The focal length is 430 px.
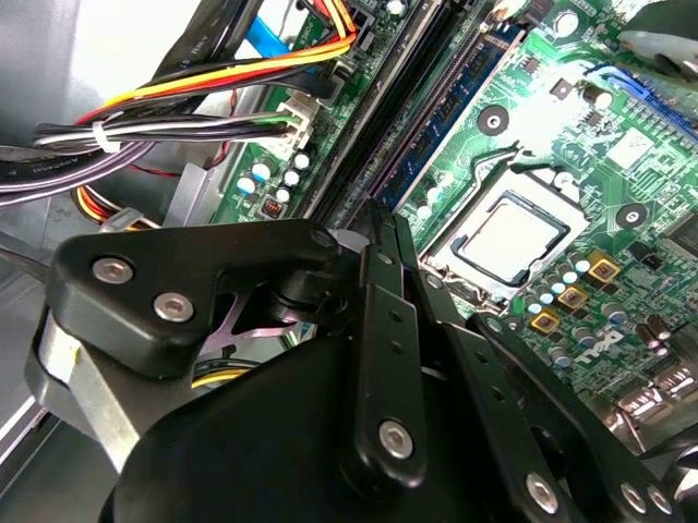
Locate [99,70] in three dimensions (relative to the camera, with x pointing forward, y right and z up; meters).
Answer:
(0.191, -0.111, 0.084)

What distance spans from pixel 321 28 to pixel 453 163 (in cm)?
7.3

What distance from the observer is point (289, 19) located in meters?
0.161

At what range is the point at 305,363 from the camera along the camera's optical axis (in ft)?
0.270

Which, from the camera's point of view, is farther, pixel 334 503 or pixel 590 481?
pixel 590 481

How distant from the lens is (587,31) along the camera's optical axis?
0.489 ft

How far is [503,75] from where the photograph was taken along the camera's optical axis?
0.160 m

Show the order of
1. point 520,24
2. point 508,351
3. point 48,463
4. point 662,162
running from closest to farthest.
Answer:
point 508,351 < point 520,24 < point 662,162 < point 48,463

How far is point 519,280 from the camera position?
20.1 cm

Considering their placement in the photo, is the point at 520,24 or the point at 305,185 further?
the point at 305,185

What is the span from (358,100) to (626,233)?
130 millimetres

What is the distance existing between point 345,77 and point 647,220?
14.2 centimetres

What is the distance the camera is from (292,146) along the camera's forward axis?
0.523 ft

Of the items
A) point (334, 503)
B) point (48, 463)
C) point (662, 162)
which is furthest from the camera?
point (48, 463)

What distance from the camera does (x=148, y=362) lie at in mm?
72

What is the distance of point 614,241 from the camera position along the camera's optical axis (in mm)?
191

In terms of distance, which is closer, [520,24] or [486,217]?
[520,24]

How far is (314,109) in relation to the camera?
16.6 cm

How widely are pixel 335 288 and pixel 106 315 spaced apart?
0.059 metres

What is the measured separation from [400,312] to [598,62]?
126mm

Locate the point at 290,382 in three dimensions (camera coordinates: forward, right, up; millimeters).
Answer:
(76, -10, -22)

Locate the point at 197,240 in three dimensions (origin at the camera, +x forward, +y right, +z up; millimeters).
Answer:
(94, -33, 4)
